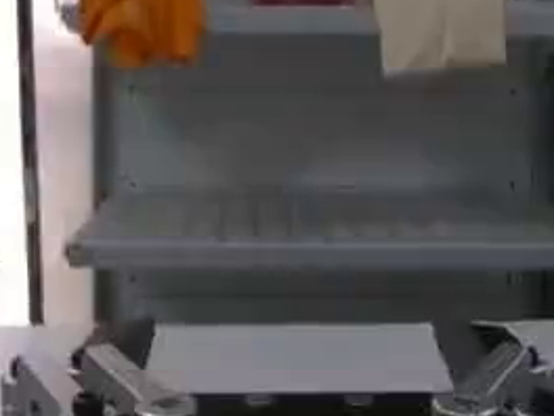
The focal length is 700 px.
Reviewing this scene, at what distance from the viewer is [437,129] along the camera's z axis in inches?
56.34

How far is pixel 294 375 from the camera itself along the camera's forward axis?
523mm

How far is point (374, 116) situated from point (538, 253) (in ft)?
1.48

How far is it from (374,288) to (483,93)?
1.512 feet

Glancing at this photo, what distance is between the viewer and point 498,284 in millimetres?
1480

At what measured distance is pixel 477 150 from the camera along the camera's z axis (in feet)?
4.75

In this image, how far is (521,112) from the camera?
4.704 feet

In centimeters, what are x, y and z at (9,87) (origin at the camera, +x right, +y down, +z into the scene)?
(-63.3, -28.6, 160.0)

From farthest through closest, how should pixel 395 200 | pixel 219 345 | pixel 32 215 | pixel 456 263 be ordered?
pixel 395 200
pixel 456 263
pixel 32 215
pixel 219 345

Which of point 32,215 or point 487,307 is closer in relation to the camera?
point 32,215

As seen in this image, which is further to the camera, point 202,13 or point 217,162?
point 217,162

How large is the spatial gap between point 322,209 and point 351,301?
0.27m

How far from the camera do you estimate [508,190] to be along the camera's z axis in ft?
4.80

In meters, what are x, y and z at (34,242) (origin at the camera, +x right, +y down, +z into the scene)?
(-0.334, 0.047, 0.947)

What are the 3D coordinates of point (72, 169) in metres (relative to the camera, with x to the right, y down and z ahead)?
(-0.431, -0.083, 1.444)

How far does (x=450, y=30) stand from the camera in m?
1.02

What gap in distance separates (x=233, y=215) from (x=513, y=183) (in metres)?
0.61

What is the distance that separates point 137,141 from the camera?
139.0 centimetres

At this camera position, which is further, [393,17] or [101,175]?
[101,175]

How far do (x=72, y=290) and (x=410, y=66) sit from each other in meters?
0.86

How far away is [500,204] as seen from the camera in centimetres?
136.3

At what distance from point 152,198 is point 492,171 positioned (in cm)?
70.3

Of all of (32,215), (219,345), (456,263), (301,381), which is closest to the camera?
(301,381)
